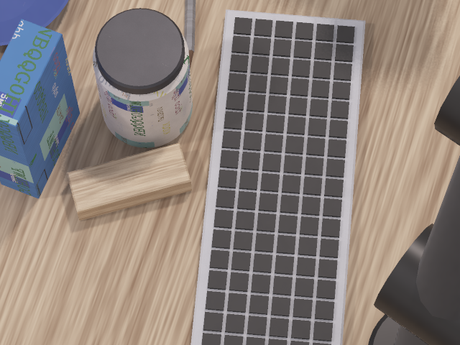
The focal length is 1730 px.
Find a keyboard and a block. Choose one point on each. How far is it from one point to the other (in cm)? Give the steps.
Keyboard: pixel (280, 182), depth ≈ 154.6 cm
Block: pixel (129, 181), depth ≈ 153.5 cm
Difference in the image plane ≈ 13.4 cm
Depth difference = 154.6 - 153.5 = 1.1 cm
Straight-line distance = sqrt(difference in the image plane^2 + depth difference^2) = sqrt(13.4^2 + 1.1^2) = 13.4 cm
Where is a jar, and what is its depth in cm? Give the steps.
Position in the image: (143, 77)
Opposite edges: (97, 83), (189, 72)
Apparent span = sqrt((189 - 97)^2 + (83 - 72)^2) = 93 px
True span ≈ 8.0 cm
Depth = focal length * true span / apparent span = 1730 * 8.0 / 93 = 148.8 cm
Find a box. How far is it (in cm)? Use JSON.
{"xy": [34, 107], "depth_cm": 143.3}
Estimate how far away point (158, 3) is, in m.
1.628
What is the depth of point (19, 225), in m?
1.548
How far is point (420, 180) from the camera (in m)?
1.561
